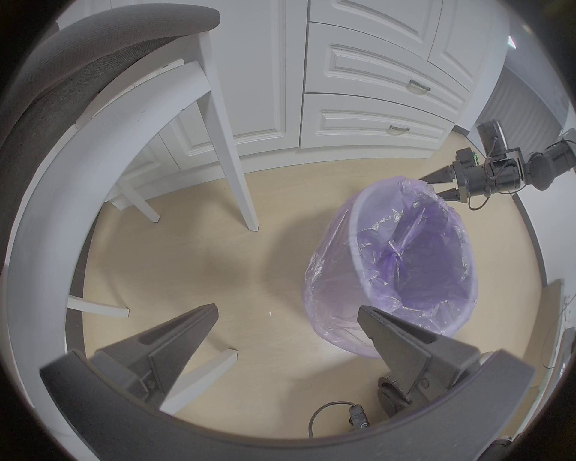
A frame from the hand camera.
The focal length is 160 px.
Could you estimate how far point [271, 113] is from the camera?
Answer:
35.7 centimetres
How far does point [400, 136] lie from the point of view of this shot?
Answer:
48.8 centimetres
Tell me the distance from the viewpoint to point [233, 95].
Answer:
28.9 centimetres
How far is point [281, 105] from me, looking through this camera?
Answer:
34.4 centimetres
If I'm looking through this camera, how far away is point [304, 98]?
Answer:
33.5 centimetres
How far into the scene is point [309, 183], counting from the camera?
Answer:
52.1 centimetres
what is distance of point [349, 120] to the camera
Answer:
41.1 centimetres
